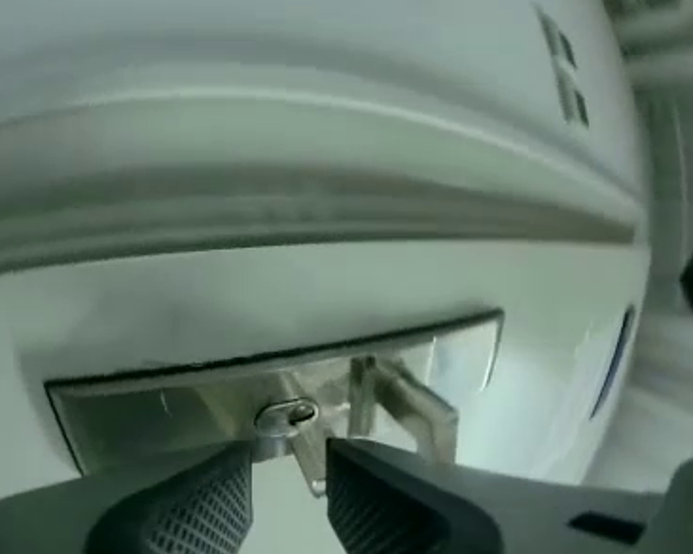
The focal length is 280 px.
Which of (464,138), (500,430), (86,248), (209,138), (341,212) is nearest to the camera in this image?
(86,248)

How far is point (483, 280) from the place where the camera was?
235mm

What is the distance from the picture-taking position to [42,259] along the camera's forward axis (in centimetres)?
9.2

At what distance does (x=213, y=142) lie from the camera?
0.144 m

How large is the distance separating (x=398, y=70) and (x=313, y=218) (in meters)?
0.149

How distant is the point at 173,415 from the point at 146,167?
137 mm

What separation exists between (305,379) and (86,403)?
0.392 ft

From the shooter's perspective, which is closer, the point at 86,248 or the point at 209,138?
the point at 86,248

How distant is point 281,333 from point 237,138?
0.116 m

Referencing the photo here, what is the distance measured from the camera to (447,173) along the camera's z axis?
0.761 feet

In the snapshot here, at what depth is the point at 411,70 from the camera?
0.217 metres

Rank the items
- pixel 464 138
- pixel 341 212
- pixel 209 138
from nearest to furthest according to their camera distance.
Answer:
pixel 209 138, pixel 341 212, pixel 464 138

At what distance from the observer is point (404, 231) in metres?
0.201

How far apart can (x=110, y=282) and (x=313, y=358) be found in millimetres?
113

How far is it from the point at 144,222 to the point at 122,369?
0.261 feet

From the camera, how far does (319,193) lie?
179mm

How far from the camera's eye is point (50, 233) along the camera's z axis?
0.332ft

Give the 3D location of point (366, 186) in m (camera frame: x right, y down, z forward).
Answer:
(0.015, -0.062, 0.195)

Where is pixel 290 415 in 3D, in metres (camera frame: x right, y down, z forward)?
(-0.029, 0.077, 0.145)

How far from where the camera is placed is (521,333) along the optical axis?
0.946 feet

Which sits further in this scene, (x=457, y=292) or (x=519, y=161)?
(x=519, y=161)

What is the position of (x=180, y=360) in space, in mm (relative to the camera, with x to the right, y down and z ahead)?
(-82, 42, 123)

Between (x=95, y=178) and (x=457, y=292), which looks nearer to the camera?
(x=95, y=178)
